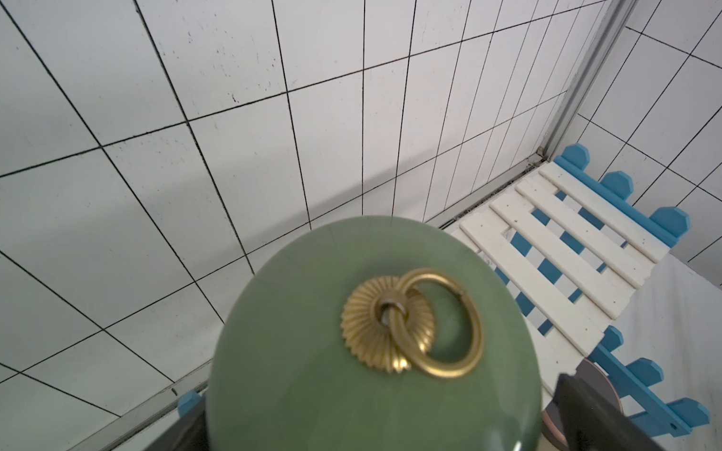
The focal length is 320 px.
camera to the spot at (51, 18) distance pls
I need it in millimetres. around 168 mm
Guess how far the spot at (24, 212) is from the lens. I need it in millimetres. around 215 mm
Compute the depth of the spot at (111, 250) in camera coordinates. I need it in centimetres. around 26.2 cm
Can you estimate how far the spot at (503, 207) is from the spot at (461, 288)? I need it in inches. around 6.4 in
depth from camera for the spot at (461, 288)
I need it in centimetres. around 8.2 cm
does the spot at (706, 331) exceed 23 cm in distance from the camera yes
